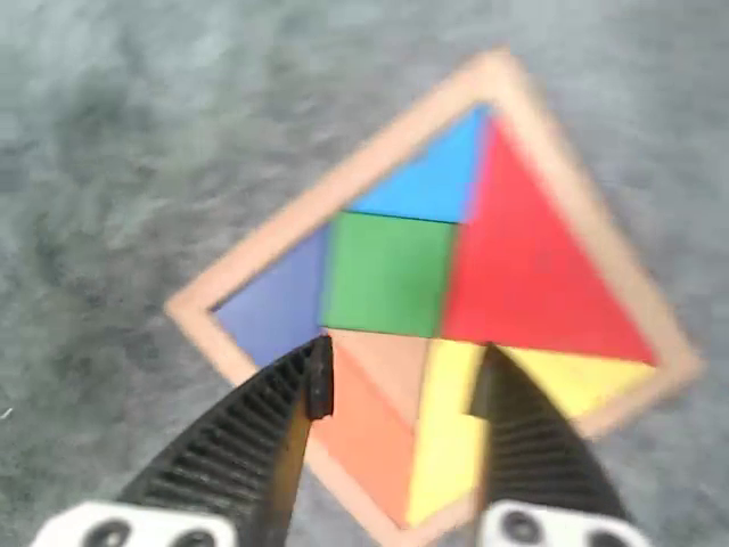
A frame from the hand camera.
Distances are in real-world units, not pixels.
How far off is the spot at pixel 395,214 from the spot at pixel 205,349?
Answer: approximately 2.9 inches
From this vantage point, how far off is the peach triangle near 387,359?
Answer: approximately 6.6 inches
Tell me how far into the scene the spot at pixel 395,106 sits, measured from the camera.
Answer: approximately 6.1 inches
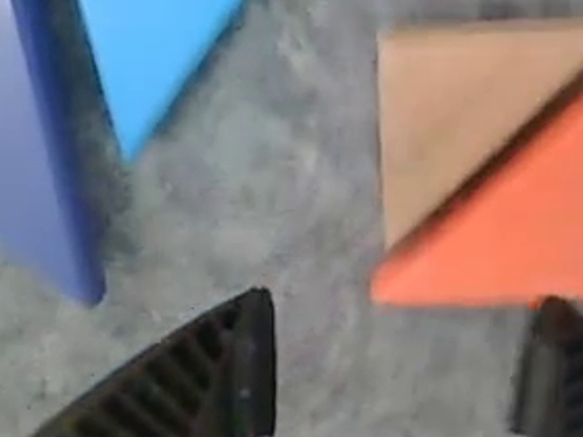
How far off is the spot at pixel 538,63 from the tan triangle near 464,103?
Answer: approximately 0.5 inches
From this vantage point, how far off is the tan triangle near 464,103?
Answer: approximately 5.6 inches
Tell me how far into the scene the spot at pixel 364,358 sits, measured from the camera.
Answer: approximately 6.7 inches
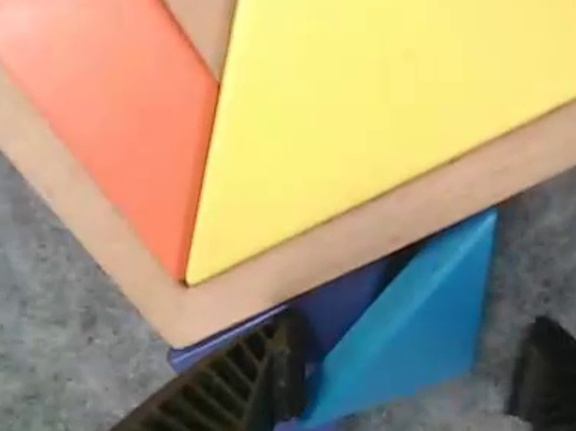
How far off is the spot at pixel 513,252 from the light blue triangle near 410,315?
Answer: approximately 0.9 inches
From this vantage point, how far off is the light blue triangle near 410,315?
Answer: approximately 4.4 inches
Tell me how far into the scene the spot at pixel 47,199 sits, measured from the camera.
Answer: approximately 4.4 inches
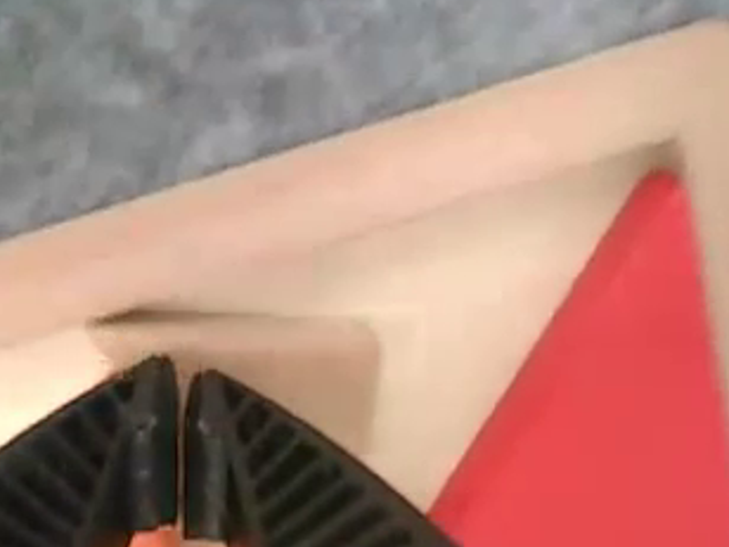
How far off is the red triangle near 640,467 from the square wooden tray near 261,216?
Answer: approximately 2.2 inches
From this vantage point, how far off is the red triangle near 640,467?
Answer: approximately 5.5 inches
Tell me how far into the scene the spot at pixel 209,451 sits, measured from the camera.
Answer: approximately 4.4 inches
